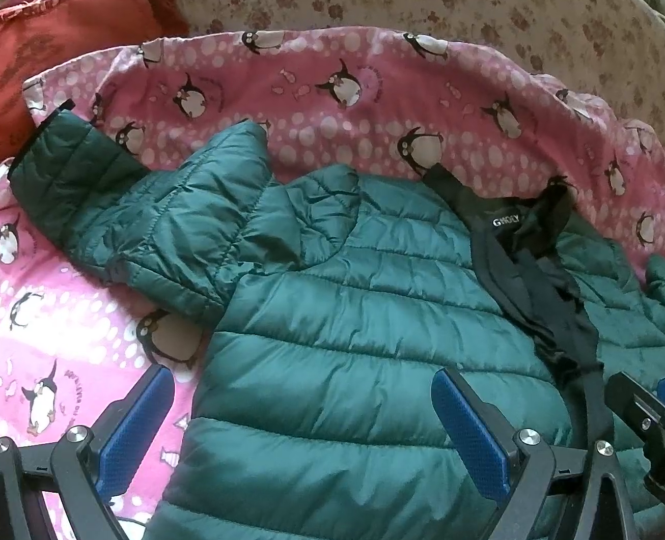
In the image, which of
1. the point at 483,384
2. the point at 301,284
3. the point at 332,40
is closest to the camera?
the point at 483,384

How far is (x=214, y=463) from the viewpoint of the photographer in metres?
0.11

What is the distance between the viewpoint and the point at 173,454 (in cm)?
13.1

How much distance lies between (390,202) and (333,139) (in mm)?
99

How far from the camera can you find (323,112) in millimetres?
312

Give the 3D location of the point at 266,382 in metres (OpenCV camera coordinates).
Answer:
(-0.030, 0.052, 0.136)

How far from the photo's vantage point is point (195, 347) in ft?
0.60

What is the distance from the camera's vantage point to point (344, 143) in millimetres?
321

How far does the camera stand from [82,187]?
0.859ft

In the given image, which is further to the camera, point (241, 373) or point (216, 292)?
point (216, 292)

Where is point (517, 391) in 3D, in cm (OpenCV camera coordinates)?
(10.6, 6.6, 14.5)

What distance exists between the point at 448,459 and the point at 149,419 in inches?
4.95

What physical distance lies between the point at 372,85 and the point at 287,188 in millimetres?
147

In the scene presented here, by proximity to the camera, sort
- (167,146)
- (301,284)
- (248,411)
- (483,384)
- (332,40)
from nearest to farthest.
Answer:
(248,411) < (483,384) < (301,284) < (332,40) < (167,146)

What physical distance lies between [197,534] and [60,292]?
0.834 feet

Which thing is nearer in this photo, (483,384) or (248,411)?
(248,411)

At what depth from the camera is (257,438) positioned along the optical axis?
4.81 inches

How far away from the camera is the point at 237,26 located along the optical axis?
0.31 meters

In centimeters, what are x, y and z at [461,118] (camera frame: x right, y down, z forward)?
(14.4, -16.7, 29.8)

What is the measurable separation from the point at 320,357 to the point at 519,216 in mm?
270

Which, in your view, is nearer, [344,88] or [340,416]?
[340,416]

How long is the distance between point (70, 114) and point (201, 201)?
24.9cm

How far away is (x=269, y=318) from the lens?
159 millimetres
